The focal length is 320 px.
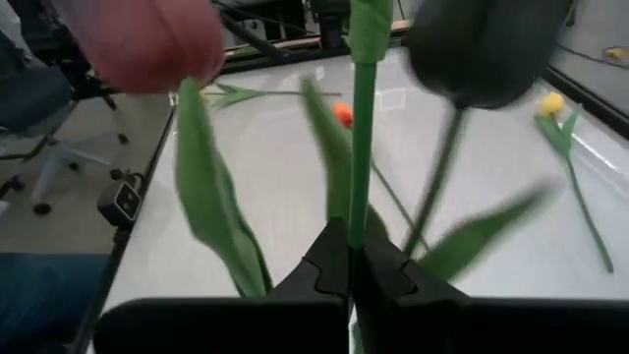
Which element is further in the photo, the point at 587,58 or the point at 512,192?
the point at 587,58

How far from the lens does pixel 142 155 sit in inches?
82.28

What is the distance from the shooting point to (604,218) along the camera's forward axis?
0.38 m

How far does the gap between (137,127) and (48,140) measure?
0.53 m

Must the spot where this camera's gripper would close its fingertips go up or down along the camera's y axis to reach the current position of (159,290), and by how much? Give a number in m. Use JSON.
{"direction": "down", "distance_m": 0.110}

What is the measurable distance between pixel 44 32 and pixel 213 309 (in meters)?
0.86

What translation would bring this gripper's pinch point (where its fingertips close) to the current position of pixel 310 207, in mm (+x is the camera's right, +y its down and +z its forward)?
(-22, 20, 328)

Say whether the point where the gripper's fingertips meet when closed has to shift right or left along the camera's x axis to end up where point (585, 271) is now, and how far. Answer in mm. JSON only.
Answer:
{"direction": "right", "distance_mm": 270}

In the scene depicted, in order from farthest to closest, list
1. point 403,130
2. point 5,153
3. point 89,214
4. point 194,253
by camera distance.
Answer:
point 5,153 → point 89,214 → point 403,130 → point 194,253

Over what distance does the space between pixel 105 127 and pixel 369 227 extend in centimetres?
285.8

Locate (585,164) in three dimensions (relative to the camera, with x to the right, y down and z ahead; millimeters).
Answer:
(373, -21, 442)

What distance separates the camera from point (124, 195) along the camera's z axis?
439 mm

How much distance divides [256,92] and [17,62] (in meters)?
1.90

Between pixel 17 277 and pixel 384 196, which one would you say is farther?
pixel 17 277

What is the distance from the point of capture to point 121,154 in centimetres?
212.0

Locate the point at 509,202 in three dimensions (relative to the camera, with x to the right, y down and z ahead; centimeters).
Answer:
(24.6, 2.9, 40.9)

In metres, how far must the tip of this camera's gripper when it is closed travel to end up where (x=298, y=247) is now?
0.29

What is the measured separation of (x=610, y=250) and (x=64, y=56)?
3.348 ft

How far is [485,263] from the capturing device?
1.153 feet

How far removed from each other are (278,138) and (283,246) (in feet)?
0.76

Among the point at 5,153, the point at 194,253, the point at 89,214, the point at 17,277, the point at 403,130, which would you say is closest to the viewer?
the point at 194,253

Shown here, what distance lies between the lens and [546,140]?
487 millimetres

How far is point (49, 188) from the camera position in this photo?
194.3cm

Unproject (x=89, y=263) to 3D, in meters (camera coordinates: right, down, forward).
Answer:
(-0.618, 0.225, 0.853)

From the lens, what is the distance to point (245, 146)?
55.5 centimetres

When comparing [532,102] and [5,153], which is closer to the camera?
[532,102]

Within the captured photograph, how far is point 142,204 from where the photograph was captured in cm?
47.5
